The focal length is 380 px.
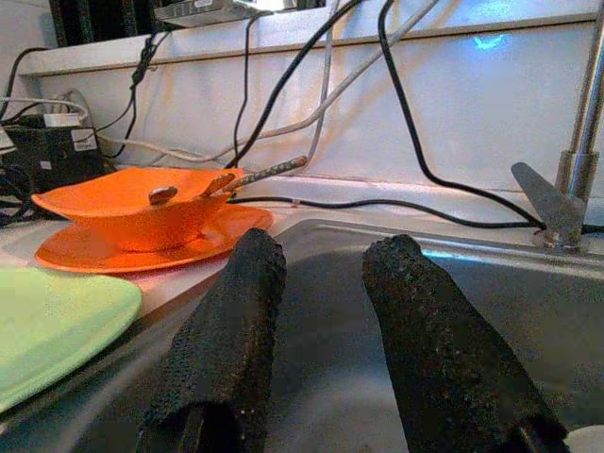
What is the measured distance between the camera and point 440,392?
0.211ft

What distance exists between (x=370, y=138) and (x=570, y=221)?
226 millimetres

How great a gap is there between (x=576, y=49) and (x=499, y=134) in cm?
9.5

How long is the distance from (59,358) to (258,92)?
394 mm

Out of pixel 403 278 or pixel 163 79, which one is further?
pixel 163 79

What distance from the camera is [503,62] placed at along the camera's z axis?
37.9 centimetres

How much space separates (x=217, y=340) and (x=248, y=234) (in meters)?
0.042

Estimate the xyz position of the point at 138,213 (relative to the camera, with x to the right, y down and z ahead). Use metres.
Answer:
(-0.136, -0.006, 0.315)

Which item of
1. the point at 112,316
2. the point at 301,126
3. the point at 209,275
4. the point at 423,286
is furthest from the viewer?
the point at 301,126

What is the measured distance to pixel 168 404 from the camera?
57 mm

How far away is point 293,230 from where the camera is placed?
42.0 centimetres

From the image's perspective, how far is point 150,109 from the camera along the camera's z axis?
61.2 centimetres

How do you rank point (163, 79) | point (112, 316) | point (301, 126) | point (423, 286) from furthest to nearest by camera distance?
1. point (163, 79)
2. point (301, 126)
3. point (112, 316)
4. point (423, 286)

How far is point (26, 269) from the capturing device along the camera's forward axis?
0.318 meters

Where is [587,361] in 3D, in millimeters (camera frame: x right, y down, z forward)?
(243, 120, 320)

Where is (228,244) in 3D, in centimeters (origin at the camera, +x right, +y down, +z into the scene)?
(-7.0, 2.2, 36.3)

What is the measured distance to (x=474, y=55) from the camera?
1.270 feet

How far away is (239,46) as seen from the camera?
0.494 meters

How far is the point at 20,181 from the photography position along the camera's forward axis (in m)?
0.592

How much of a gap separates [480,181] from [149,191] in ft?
1.242

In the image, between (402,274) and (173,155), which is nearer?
(402,274)

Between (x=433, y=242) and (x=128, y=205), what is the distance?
0.333 metres

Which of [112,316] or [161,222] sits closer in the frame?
[112,316]
